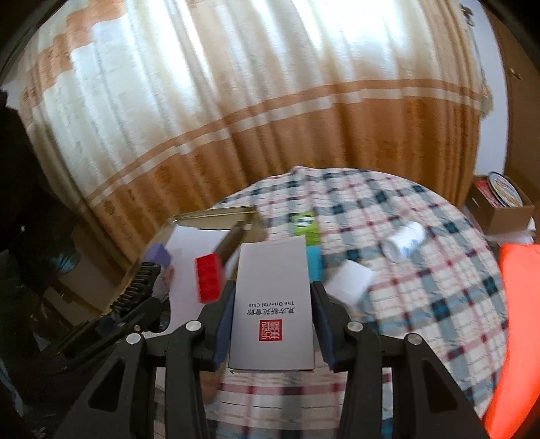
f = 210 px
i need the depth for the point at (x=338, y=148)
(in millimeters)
540
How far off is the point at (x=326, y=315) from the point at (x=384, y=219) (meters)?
0.255
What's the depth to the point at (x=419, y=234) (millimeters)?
211
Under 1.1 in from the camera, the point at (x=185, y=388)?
No
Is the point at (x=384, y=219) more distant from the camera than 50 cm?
No
